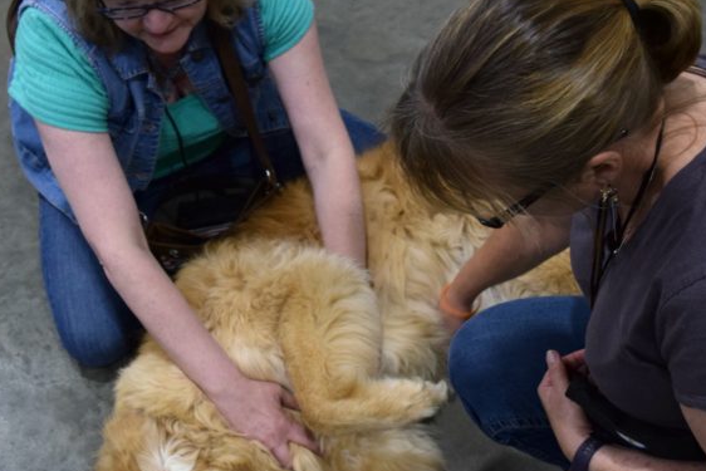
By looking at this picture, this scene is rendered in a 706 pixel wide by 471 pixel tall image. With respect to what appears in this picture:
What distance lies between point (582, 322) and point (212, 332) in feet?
3.33

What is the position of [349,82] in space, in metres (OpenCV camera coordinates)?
(-0.01, -0.60, 3.49)

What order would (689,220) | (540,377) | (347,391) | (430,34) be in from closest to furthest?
(689,220) → (540,377) → (347,391) → (430,34)

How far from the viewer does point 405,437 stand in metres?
2.47

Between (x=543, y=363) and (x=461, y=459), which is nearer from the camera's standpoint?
(x=543, y=363)

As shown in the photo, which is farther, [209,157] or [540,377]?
[209,157]

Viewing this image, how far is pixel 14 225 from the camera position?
3.29 meters

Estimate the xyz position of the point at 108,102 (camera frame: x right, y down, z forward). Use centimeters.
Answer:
(-59, -32, 225)

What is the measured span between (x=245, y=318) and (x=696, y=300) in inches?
61.0

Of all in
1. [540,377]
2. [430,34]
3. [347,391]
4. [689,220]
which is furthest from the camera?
[430,34]

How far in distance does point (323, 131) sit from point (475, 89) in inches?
54.5

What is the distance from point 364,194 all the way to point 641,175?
61.7 inches

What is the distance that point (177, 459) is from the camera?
2.27m

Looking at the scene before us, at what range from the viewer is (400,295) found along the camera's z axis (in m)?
2.67

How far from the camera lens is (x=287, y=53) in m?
2.40

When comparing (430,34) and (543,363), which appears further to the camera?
(430,34)

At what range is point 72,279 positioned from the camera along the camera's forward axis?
276cm

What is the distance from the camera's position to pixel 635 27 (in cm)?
110

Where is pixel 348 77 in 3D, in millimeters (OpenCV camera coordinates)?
(-13, -618, 3508)

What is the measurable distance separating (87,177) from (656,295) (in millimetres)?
1513

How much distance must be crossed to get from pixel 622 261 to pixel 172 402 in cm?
141

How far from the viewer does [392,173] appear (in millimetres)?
2725

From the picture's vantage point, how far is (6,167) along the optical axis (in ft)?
11.4
